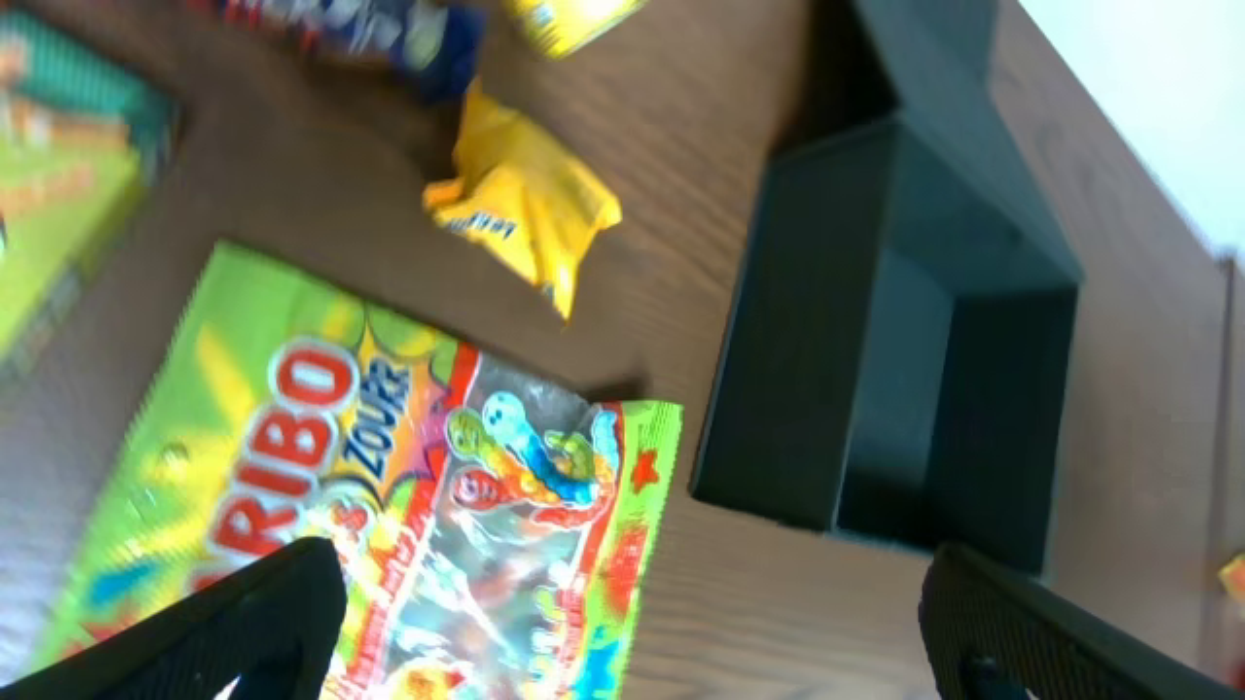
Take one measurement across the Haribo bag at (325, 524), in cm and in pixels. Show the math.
Physical span ≈ 18.6 cm
Edge pixels: (121, 450), (631, 635)
Span in pixels = √((631 − 121)² + (635 − 450)²) = 543 px
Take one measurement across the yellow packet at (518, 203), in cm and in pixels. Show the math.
Physical span ≈ 4.9 cm
Edge pixels: (486, 248), (561, 146)
Span in pixels = √((561 − 486)² + (248 − 146)²) = 127 px
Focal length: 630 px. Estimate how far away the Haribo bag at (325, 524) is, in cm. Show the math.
Distance from the camera = focal length × physical span ÷ span in pixels = 630 × 18.6 ÷ 543 = 21.6 cm
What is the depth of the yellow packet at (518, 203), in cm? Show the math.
Distance from the camera = focal length × physical span ÷ span in pixels = 630 × 4.9 ÷ 127 = 24.3 cm
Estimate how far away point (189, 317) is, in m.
0.188
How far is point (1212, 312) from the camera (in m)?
0.799
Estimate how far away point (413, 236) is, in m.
0.232
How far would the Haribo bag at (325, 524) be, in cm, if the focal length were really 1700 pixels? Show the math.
Distance from the camera = focal length × physical span ÷ span in pixels = 1700 × 18.6 ÷ 543 = 58.2 cm
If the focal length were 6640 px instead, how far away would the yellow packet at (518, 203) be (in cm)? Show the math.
Distance from the camera = focal length × physical span ÷ span in pixels = 6640 × 4.9 ÷ 127 = 256.2 cm
